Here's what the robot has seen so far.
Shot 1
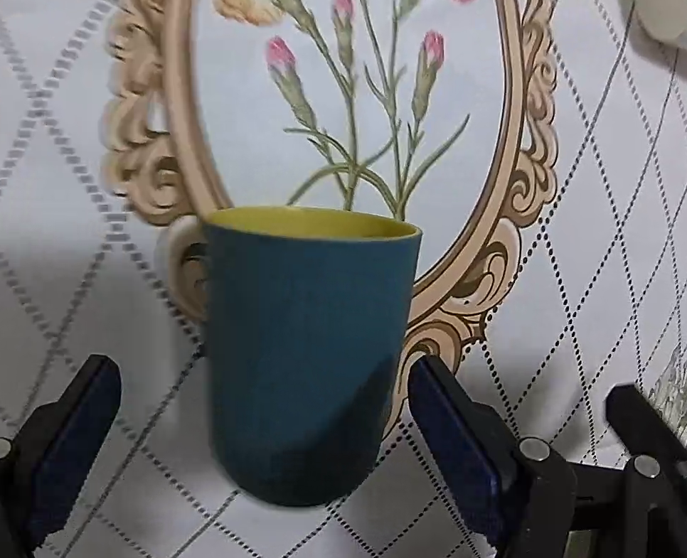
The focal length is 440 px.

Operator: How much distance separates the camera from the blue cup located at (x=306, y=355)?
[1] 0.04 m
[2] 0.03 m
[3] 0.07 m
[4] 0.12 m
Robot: [4]
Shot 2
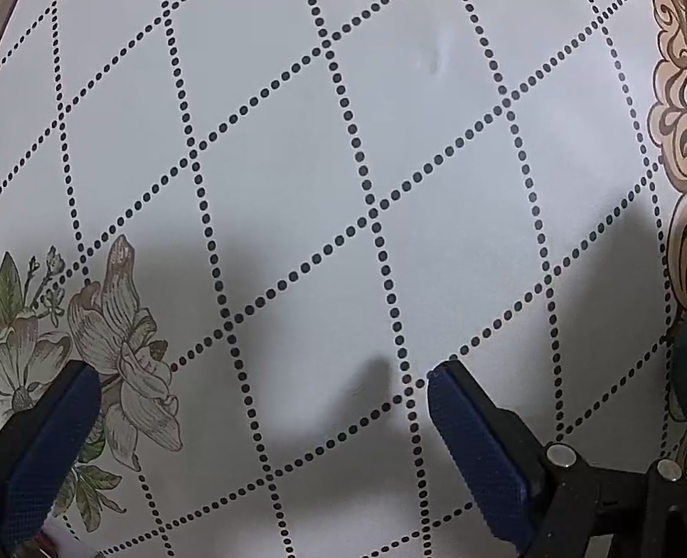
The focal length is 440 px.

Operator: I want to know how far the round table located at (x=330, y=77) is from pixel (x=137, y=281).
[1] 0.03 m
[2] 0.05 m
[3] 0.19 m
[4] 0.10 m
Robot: [4]
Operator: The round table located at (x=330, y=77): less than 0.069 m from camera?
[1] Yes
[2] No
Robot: [2]
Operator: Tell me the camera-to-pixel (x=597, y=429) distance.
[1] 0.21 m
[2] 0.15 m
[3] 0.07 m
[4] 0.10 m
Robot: [2]
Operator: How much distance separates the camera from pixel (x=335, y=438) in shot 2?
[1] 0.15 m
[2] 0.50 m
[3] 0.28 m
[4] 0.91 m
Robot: [1]
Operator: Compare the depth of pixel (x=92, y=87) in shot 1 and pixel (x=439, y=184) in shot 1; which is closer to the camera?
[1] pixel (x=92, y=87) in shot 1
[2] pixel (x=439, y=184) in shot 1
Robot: [1]
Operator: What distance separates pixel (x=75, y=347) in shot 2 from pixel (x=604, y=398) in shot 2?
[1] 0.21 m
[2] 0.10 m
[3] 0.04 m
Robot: [1]
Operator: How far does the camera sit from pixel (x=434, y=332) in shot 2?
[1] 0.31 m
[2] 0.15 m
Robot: [2]
